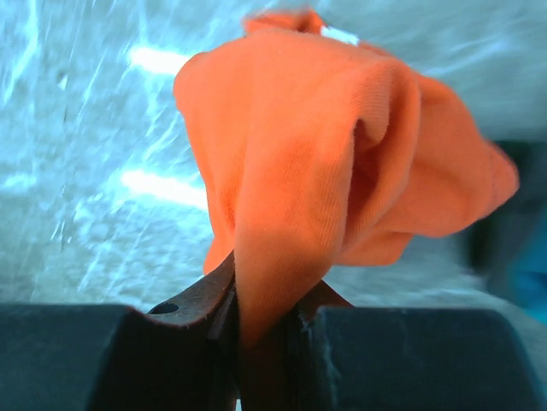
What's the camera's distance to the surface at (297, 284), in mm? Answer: 88 millimeters
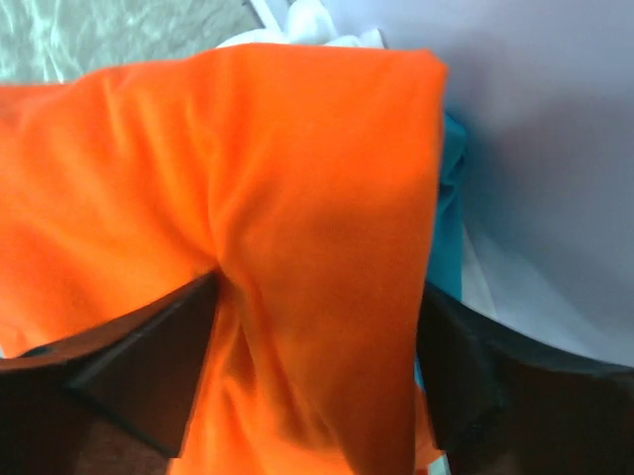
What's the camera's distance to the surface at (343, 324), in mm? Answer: 118 millimeters
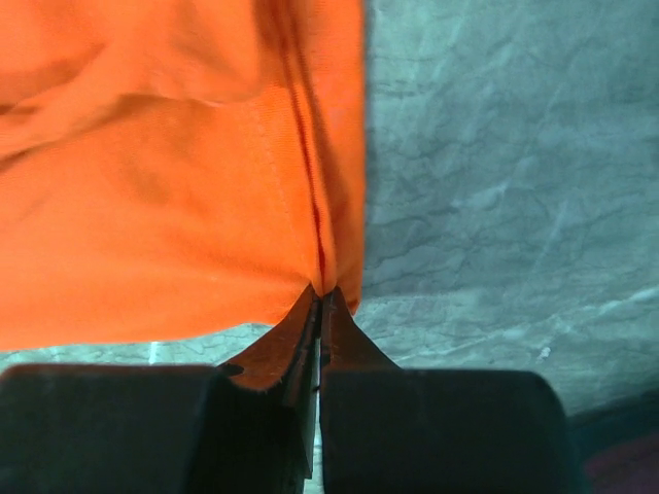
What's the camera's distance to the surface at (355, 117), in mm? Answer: 111 millimeters
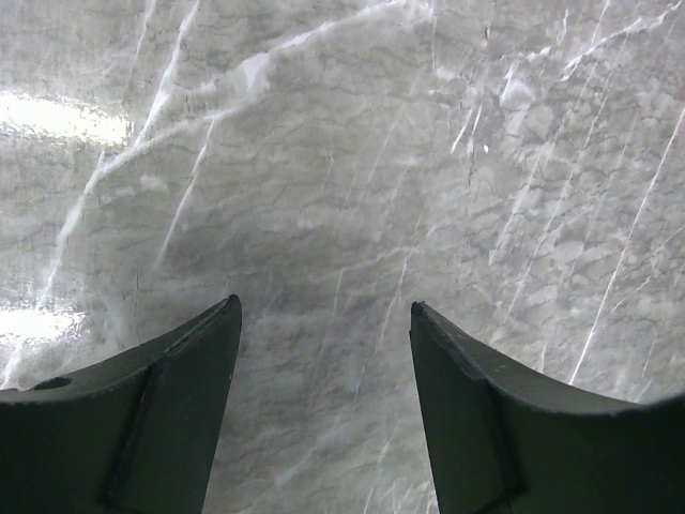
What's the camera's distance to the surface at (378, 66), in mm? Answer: 181 millimeters
